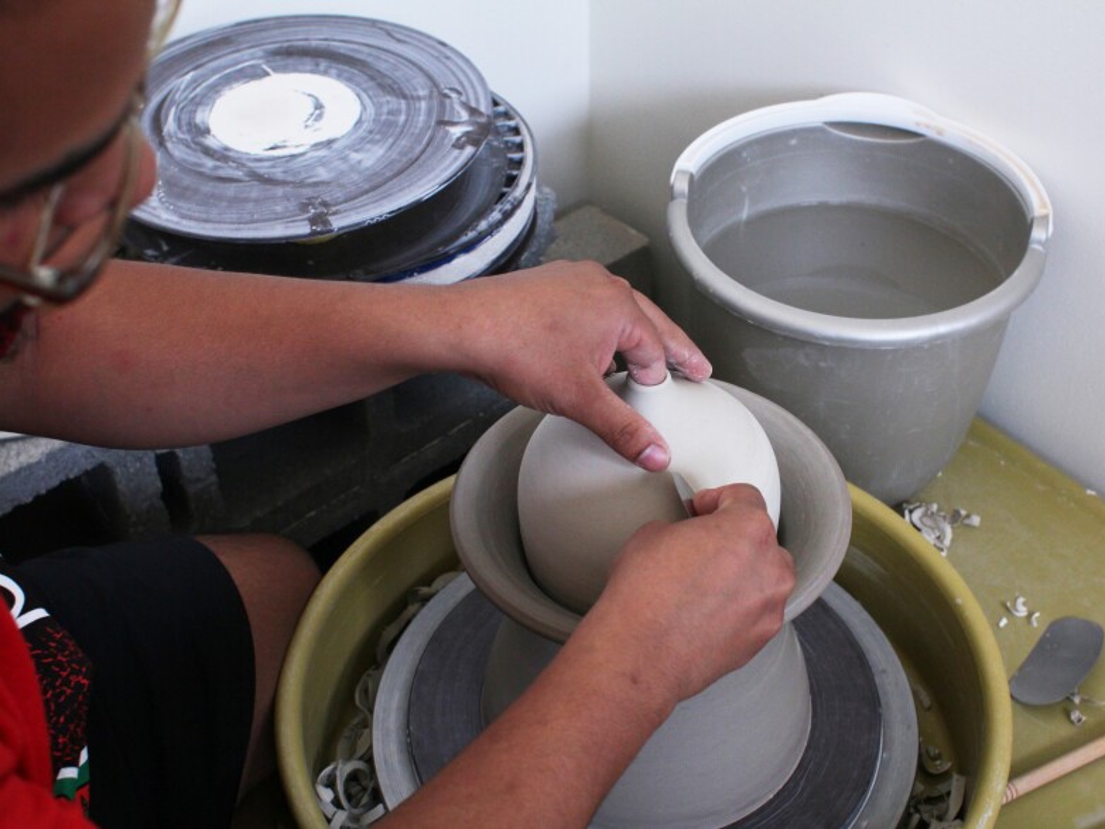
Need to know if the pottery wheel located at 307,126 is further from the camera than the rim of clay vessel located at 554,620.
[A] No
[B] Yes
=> [B] Yes
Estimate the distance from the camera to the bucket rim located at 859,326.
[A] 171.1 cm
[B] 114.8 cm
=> [B] 114.8 cm
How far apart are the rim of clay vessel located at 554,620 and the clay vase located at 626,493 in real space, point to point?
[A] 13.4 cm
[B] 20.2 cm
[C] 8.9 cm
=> [C] 8.9 cm
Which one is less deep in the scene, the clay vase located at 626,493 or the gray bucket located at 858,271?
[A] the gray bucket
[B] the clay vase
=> [B] the clay vase
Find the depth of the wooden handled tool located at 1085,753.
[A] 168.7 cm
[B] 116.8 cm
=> [B] 116.8 cm
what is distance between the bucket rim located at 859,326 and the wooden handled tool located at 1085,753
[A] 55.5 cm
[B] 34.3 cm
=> [B] 34.3 cm
